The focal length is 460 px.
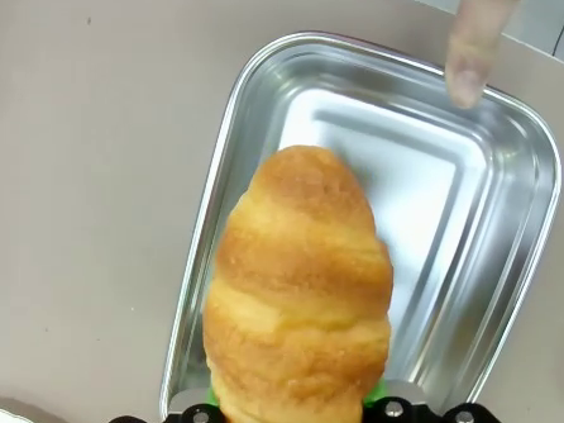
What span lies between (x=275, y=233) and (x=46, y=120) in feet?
0.60

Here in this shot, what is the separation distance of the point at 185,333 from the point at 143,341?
72 millimetres

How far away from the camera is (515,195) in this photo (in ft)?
0.56

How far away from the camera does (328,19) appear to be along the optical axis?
198 mm

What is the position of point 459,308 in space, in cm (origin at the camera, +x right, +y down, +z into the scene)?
(8.4, 4.5, 20.0)

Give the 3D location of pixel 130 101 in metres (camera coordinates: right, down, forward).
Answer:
(-0.075, -0.055, 0.215)

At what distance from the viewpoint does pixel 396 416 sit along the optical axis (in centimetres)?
10.1

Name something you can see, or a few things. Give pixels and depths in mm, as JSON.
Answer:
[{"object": "container", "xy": [438, 207], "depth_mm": 207}, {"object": "bread", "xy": [299, 295], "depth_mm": 97}]

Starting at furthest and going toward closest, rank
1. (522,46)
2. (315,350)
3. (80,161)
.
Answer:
(80,161) → (522,46) → (315,350)

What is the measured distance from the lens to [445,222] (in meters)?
0.21

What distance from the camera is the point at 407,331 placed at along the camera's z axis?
219 millimetres

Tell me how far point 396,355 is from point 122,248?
15.4 centimetres

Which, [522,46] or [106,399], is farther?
[106,399]

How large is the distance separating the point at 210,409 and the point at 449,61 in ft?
0.42

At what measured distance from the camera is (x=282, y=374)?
0.311 feet

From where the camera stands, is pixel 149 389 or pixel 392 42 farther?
pixel 149 389

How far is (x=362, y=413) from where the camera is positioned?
10.4cm

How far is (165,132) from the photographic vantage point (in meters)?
0.22
